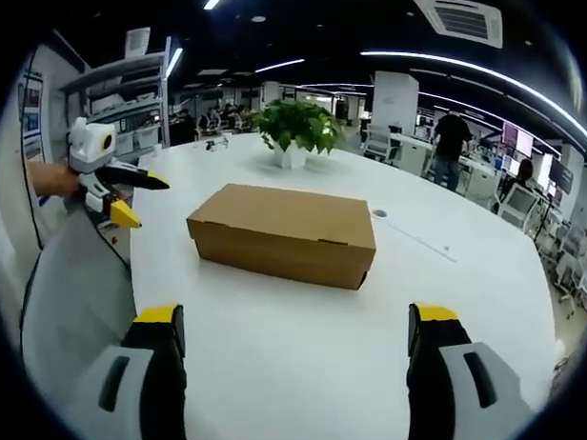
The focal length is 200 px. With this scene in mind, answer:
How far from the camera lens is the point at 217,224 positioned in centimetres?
29.0

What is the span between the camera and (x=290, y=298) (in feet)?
0.939

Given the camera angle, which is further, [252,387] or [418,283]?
[418,283]

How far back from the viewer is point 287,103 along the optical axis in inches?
25.13

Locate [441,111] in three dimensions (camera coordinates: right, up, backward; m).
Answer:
(4.372, 3.201, -4.076)

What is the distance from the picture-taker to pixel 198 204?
53.6 cm

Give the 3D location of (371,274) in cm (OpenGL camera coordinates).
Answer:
(13.8, -9.8, -33.0)

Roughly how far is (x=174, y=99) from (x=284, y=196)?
23.264ft

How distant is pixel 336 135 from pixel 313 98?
6007mm

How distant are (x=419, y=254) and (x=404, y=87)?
18.950 feet

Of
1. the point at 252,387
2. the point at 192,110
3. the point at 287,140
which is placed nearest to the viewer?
the point at 252,387

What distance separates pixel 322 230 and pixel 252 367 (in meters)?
0.209

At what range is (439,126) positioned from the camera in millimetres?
1892

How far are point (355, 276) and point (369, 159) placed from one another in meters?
0.965

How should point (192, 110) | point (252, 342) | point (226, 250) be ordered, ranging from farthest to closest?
point (192, 110) → point (226, 250) → point (252, 342)

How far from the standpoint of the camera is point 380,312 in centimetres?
26.0

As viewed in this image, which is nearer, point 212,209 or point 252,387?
point 252,387

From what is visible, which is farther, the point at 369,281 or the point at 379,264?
the point at 379,264

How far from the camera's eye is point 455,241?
415 mm

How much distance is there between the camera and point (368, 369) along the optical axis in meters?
0.185

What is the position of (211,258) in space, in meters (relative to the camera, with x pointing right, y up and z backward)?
(-0.150, -0.070, -0.340)

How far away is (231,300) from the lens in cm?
27.6

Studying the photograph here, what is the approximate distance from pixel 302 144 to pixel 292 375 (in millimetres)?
697
